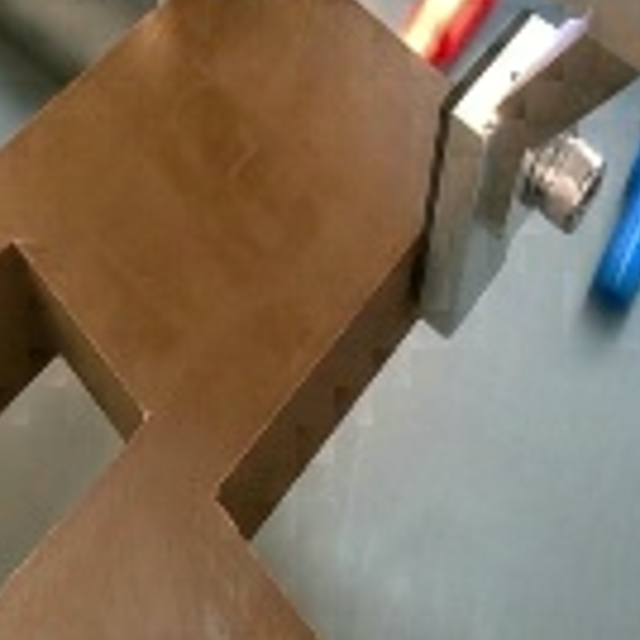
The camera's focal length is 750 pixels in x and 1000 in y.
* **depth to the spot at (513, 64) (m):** 0.108
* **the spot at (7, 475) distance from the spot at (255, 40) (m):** 0.136
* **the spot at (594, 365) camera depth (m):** 0.260
